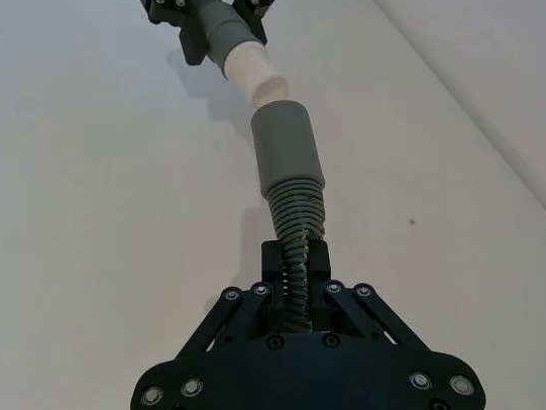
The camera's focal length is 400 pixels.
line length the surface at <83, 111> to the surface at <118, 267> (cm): 15.3
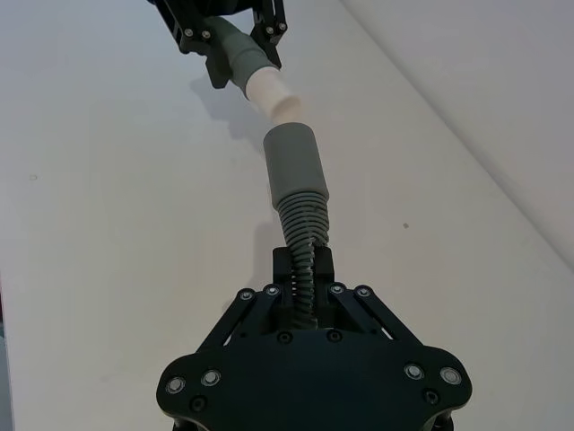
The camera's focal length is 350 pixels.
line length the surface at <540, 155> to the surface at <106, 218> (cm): 47.3
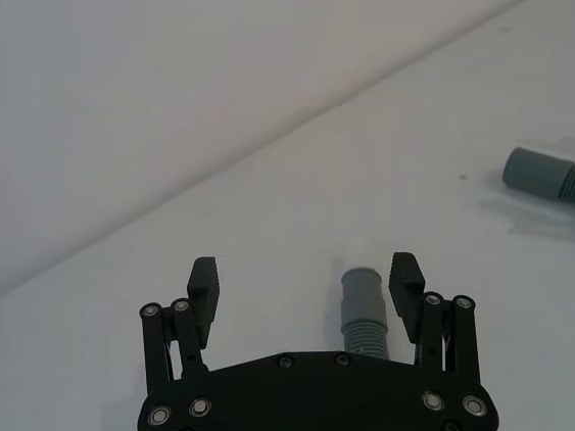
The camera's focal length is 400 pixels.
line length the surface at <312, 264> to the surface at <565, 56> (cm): 40.4
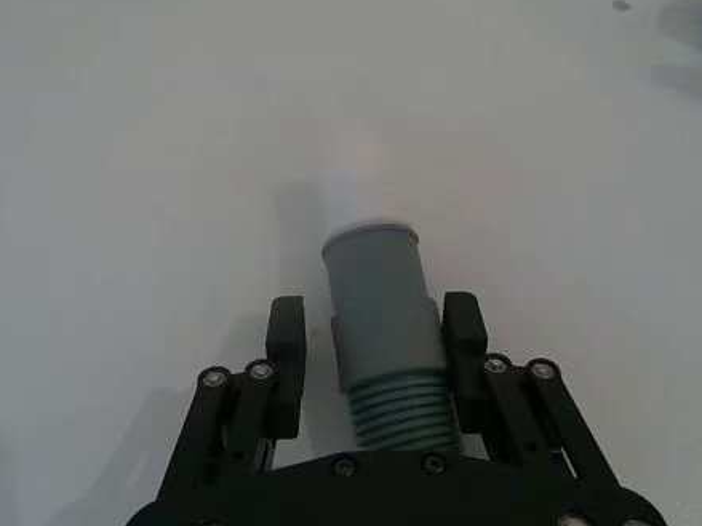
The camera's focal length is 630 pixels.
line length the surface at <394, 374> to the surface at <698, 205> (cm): 11.7
